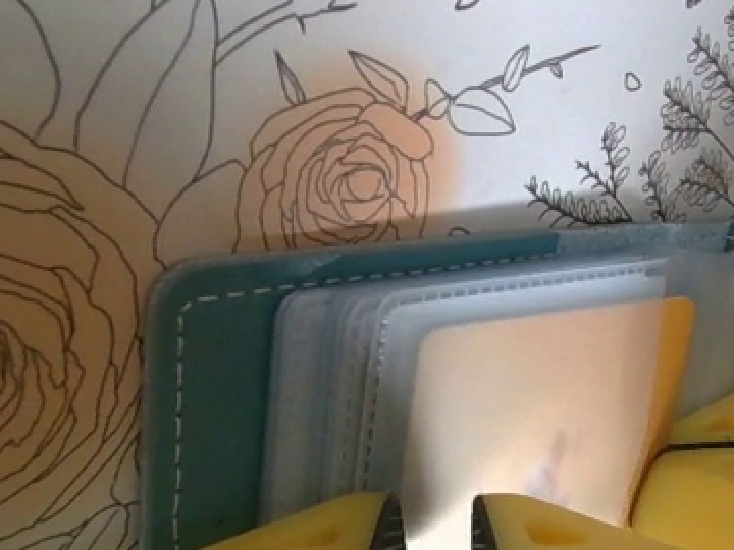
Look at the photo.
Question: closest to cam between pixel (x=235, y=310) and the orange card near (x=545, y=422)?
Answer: pixel (x=235, y=310)

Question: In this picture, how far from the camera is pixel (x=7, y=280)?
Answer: 71 millimeters

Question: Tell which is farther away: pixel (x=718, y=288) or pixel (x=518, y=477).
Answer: pixel (x=718, y=288)

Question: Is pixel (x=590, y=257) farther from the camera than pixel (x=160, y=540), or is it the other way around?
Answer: pixel (x=590, y=257)

